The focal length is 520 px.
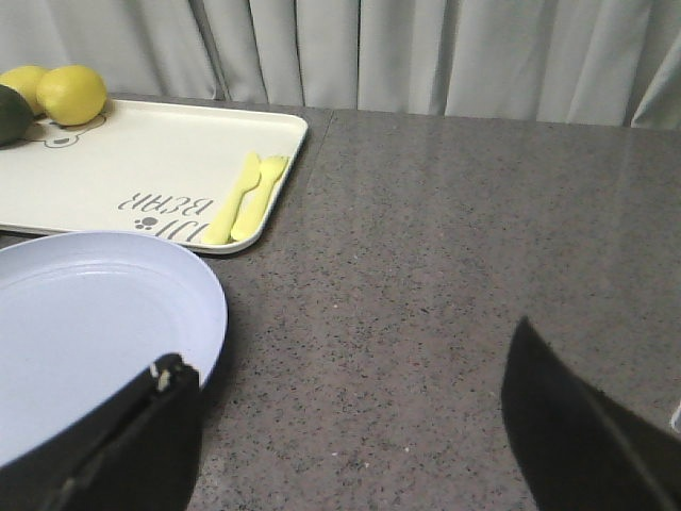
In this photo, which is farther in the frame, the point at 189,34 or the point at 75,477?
the point at 189,34

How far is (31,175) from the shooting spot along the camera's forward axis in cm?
53.7

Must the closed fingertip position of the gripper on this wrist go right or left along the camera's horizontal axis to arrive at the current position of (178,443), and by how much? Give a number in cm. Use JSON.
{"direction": "left", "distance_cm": 3.4}

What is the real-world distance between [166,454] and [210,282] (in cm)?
28.3

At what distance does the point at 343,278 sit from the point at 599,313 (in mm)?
194

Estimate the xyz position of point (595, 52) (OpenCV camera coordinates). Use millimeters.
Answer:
(293, -216, 600)

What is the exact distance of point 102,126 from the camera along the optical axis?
2.051 feet

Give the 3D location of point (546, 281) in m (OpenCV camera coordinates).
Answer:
(0.167, 0.031, 0.421)

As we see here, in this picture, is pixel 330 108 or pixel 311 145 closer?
pixel 311 145

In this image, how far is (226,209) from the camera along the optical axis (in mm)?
484

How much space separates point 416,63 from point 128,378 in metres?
0.493

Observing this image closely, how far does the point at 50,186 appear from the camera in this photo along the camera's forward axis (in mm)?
519

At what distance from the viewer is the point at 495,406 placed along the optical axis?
329mm

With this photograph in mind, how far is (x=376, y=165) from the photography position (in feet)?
1.860

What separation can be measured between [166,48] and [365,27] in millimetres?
262

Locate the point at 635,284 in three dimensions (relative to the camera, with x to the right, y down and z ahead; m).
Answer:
(0.237, 0.033, 0.420)

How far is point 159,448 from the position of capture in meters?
0.095

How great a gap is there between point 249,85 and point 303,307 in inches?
15.58

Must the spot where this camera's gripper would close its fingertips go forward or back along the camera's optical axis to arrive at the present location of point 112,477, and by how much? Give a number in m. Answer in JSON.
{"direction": "back", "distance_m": 0.039}

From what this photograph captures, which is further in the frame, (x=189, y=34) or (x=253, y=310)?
(x=189, y=34)

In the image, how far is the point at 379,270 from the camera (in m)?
0.430

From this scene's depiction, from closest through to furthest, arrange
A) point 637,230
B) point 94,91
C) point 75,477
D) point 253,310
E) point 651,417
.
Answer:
point 75,477 → point 651,417 → point 253,310 → point 637,230 → point 94,91

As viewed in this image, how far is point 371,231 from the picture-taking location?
47.2 centimetres

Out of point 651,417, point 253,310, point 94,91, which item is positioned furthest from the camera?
point 94,91

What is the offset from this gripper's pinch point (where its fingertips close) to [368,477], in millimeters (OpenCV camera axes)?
(14, 97, 175)

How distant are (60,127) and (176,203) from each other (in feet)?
0.764

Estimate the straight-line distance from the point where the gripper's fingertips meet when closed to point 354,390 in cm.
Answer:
22.9
